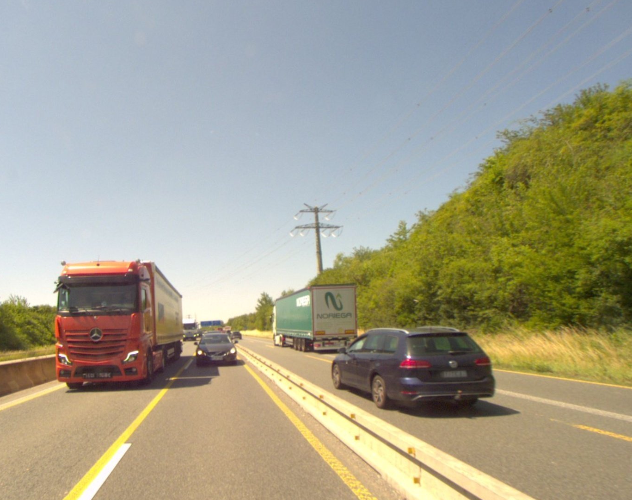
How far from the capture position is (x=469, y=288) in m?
22.8

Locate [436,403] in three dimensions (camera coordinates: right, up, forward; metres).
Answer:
(1.55, -2.07, 5.90)

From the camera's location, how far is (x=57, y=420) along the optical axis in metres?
7.03

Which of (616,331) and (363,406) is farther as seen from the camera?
(616,331)

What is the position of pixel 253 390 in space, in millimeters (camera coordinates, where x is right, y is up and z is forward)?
(-1744, -3793, 11063)

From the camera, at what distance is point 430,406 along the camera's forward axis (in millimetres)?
5985

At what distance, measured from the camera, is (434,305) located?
1048 inches

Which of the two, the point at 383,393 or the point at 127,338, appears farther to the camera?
the point at 127,338

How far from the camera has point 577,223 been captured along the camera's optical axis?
17.7 meters

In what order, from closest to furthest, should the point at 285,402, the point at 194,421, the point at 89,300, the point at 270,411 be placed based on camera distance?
1. the point at 194,421
2. the point at 270,411
3. the point at 285,402
4. the point at 89,300

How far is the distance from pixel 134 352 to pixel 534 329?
15695mm

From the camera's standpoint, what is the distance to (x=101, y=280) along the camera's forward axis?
10708mm

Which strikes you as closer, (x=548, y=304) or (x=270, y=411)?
(x=270, y=411)

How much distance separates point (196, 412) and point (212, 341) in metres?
12.9

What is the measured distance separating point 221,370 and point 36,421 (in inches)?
391

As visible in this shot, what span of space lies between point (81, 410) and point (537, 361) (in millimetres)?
8275

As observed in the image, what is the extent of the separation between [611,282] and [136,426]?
1531 centimetres

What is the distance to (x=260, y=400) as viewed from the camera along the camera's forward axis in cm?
942

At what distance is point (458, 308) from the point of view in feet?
80.0

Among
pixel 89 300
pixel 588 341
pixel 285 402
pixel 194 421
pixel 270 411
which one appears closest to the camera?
pixel 194 421

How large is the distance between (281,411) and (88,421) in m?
3.83

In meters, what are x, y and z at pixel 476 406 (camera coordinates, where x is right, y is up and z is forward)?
(1.80, -1.85, 5.24)

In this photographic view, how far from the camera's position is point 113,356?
10.2 meters
